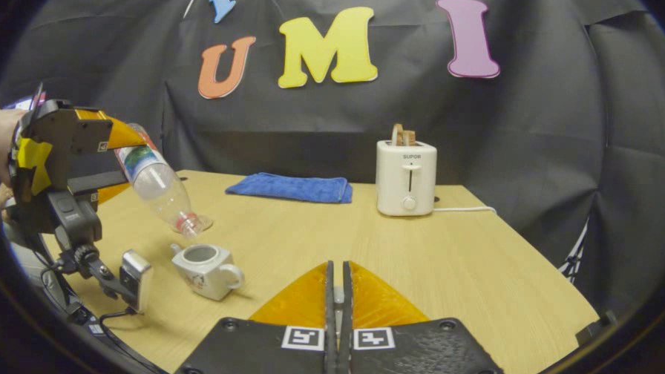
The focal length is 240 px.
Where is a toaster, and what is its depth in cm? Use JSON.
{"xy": [405, 177], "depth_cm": 46.5}
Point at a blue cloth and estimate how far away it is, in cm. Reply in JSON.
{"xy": [289, 188], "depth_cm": 64.3}
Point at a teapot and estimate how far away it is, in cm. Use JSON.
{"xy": [206, 270], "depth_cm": 18.6}
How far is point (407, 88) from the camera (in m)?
0.629
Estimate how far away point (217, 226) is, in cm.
41.2
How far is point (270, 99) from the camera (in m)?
0.798
